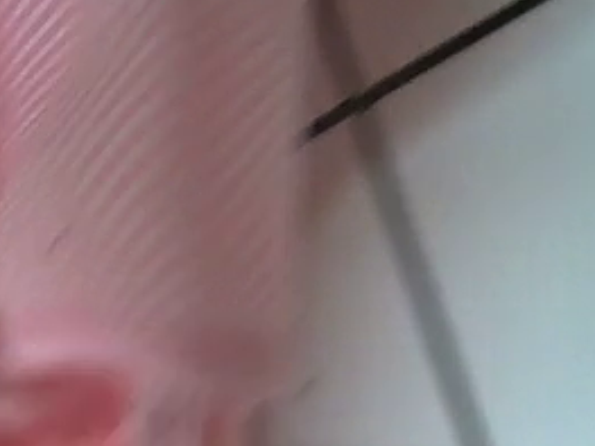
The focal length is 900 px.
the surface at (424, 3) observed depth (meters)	0.212
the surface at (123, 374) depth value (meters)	0.140
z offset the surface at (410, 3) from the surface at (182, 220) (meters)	0.074
